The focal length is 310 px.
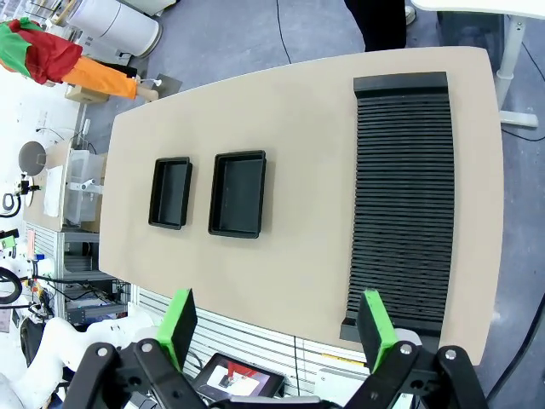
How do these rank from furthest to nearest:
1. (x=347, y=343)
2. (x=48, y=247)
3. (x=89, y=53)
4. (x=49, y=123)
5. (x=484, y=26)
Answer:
1. (x=49, y=123)
2. (x=89, y=53)
3. (x=48, y=247)
4. (x=484, y=26)
5. (x=347, y=343)

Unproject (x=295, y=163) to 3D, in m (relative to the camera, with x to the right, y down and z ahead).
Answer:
(0.048, -0.103, 0.631)

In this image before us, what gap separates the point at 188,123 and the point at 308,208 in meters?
0.44

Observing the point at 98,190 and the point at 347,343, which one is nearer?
the point at 347,343

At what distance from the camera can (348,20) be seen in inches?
58.59

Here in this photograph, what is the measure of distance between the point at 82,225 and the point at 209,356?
1650 millimetres

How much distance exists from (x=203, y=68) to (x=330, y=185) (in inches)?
73.25

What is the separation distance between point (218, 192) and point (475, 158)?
0.55 m

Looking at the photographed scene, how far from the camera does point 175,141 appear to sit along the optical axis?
831 mm

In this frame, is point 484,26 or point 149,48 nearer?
point 484,26

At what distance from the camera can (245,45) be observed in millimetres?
1845

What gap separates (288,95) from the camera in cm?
65.0

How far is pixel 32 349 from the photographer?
1.42m

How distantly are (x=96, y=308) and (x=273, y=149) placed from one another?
1.96 m

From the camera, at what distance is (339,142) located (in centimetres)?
58.4

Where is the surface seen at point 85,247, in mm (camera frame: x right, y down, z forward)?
(-1566, 296, 2217)

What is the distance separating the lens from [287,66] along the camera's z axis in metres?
0.66

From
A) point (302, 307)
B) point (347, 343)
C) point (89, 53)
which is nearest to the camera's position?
point (347, 343)

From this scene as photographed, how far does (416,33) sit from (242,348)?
167.3 cm

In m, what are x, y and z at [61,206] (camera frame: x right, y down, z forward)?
(-1.310, -0.035, 1.582)

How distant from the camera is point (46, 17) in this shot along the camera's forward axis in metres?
1.98

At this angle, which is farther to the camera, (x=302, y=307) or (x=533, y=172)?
(x=533, y=172)

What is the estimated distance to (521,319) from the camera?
0.97 meters
